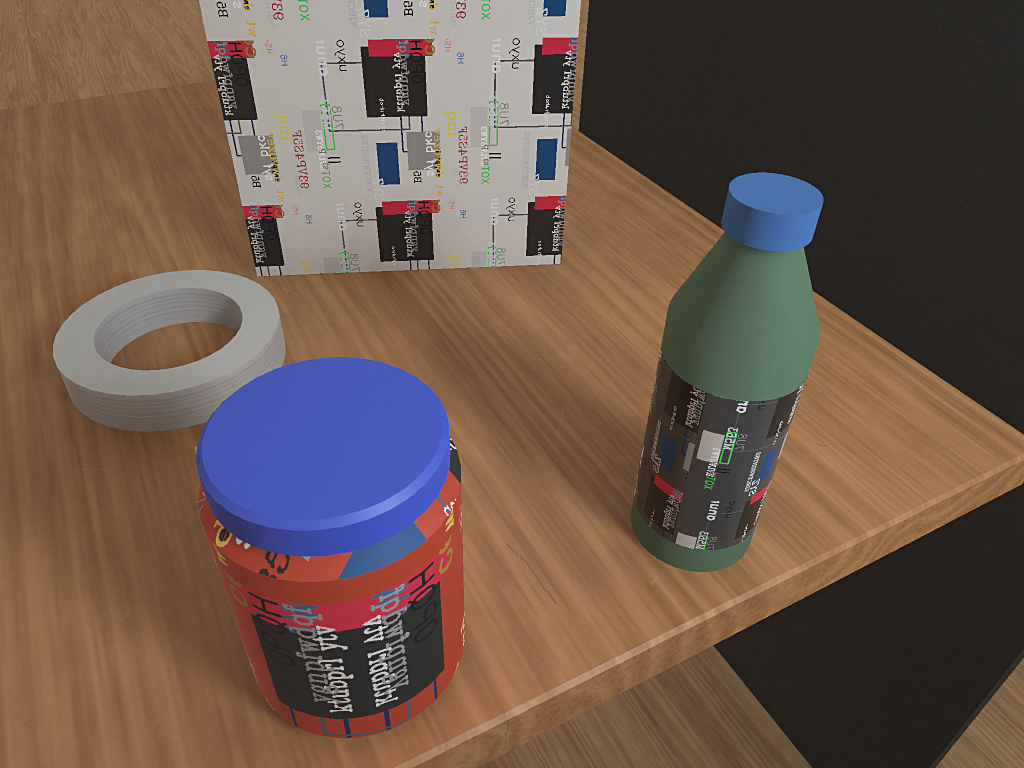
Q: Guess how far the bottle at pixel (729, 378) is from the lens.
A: Approximately 27.4 cm
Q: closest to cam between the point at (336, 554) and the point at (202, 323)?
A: The point at (336, 554)
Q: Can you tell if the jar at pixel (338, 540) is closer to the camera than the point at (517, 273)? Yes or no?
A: Yes
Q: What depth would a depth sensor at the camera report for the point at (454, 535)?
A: Approximately 25.0 cm
